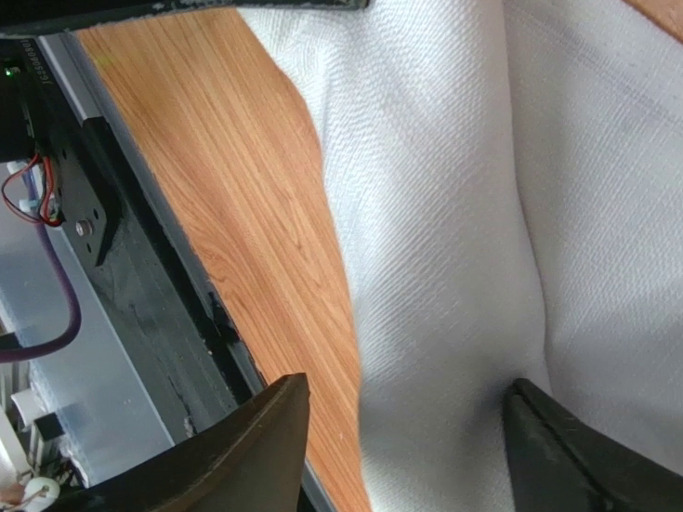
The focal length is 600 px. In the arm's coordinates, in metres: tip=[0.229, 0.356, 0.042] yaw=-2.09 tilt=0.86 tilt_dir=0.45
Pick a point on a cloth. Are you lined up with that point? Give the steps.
Cloth: at (619, 242)
Where the gripper would land if it went straight down: (404, 385)
Gap right in the image ≈ 0.039 m
Gap up in the image ≈ 0.039 m
Image right, in the arm's axes = (cos(yaw), sin(yaw)) = (cos(-2.09), sin(-2.09)) = (-0.496, -0.868)
Image up, in the arm's axes = (-sin(yaw), cos(yaw)) = (0.868, -0.496)
Move = gap right · image right + gap up · image up = 0.039 · (-0.496, -0.868) + 0.039 · (0.868, -0.496) = (0.015, -0.053) m
Target = tip + move = (0.229, 0.356) + (0.015, -0.053) = (0.244, 0.303) m
Distance to move = √(0.015² + (-0.053)²) = 0.055 m
Lined up (within 0.02 m)? 0.055 ≥ 0.02, so no
